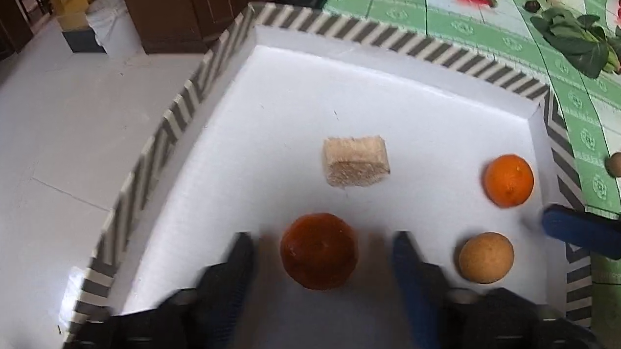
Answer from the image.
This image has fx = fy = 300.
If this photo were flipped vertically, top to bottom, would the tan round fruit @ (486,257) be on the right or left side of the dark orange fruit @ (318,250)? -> right
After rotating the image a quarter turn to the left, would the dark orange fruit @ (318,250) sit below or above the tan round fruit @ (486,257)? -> below
